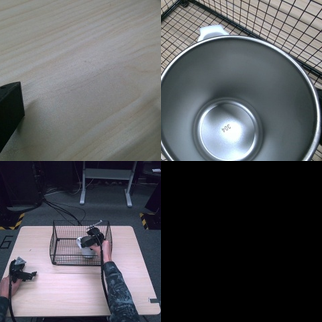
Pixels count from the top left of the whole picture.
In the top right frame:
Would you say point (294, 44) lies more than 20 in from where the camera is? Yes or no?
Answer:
no
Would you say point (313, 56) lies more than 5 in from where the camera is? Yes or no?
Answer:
yes
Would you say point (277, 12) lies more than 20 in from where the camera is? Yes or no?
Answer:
no
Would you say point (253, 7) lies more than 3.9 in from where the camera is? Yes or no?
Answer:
yes
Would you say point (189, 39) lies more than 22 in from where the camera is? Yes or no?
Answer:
no
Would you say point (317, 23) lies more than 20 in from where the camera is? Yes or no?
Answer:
no
